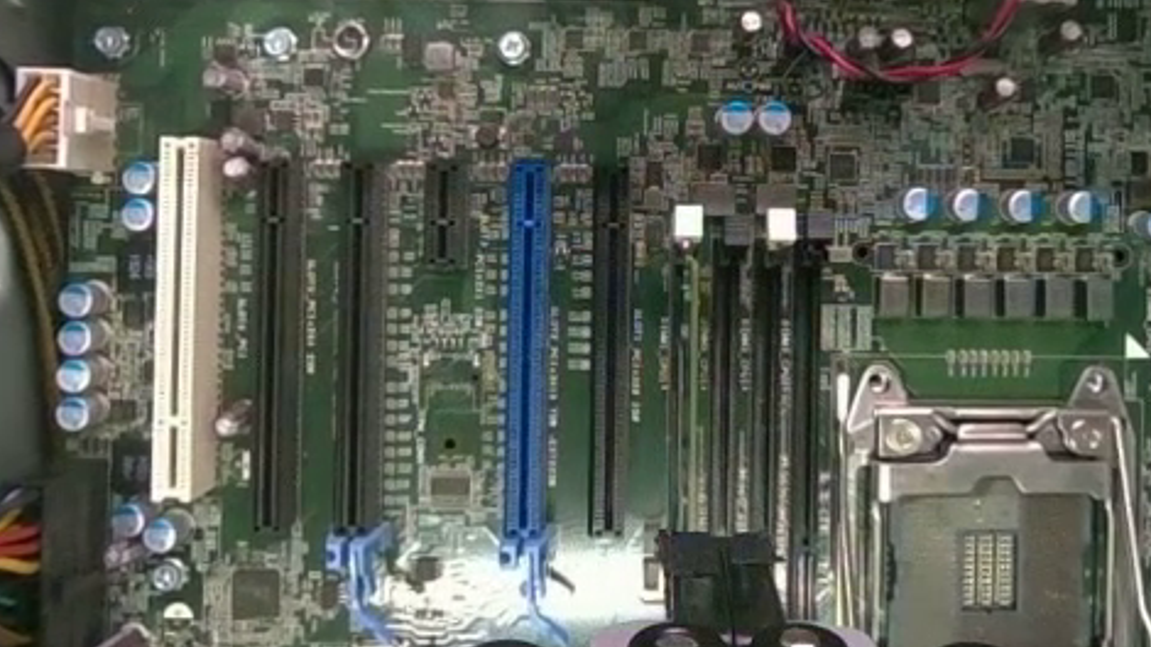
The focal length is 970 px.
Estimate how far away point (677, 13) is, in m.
0.249
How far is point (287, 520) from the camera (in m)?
0.242
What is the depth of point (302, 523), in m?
0.243
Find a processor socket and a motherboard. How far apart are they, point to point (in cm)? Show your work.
Processor socket: at (993, 537), depth ≈ 24.5 cm
Motherboard: at (456, 417), depth ≈ 24.5 cm
Offset in the image plane ≈ 14.0 cm
Depth offset = 24.5 - 24.5 = 0.0 cm
Distance = sqrt(offset in the image plane^2 + depth offset^2) = sqrt(14.0^2 + 0.0^2) = 14.0 cm
